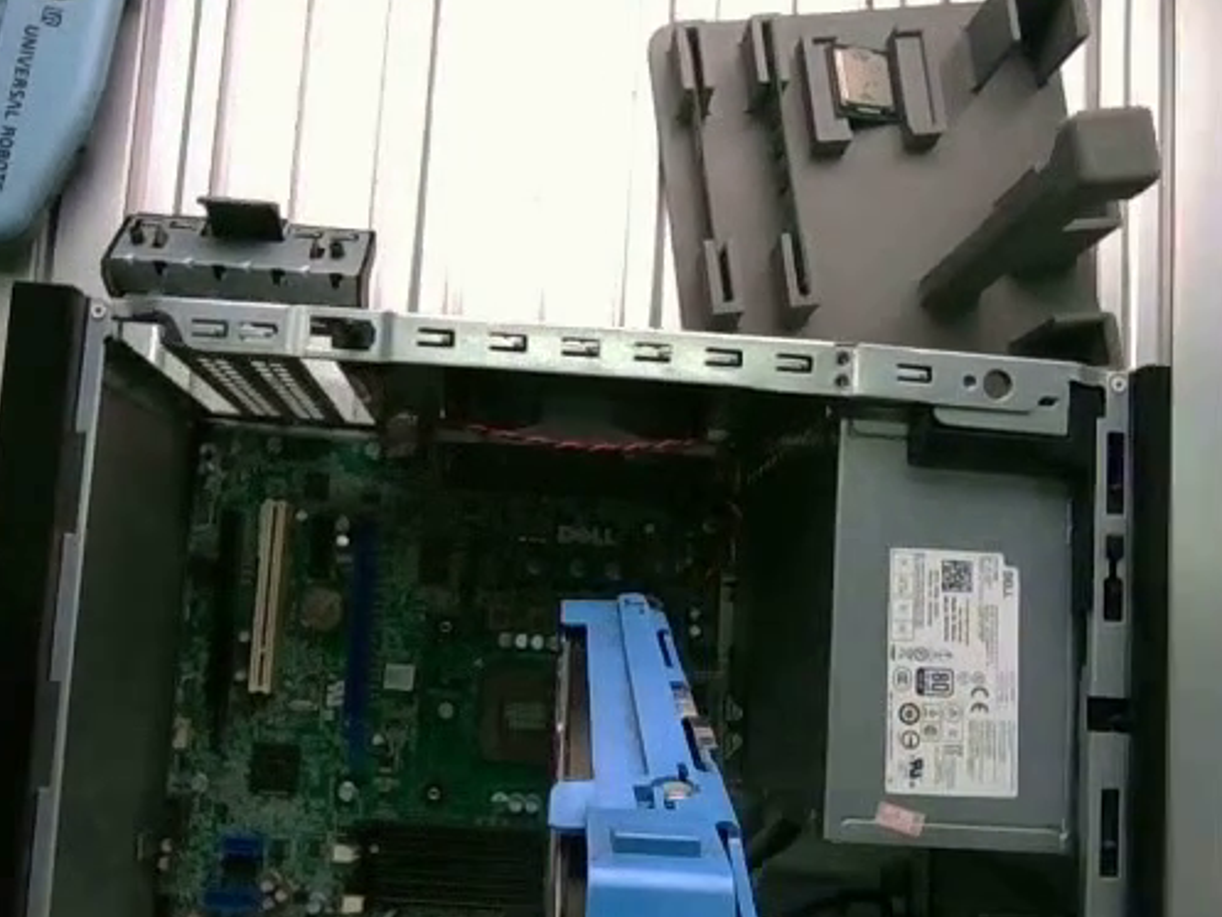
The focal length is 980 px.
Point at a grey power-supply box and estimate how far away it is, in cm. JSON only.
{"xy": [947, 660], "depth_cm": 30.7}
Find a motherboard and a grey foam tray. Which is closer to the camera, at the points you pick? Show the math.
Motherboard: pixel (392, 684), depth ≈ 43.5 cm
Grey foam tray: pixel (888, 143), depth ≈ 48.0 cm
Comparison: 43.5 < 48.0
Answer: motherboard
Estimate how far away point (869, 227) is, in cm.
47.6
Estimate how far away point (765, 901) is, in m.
0.444
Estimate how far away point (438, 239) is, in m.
0.474
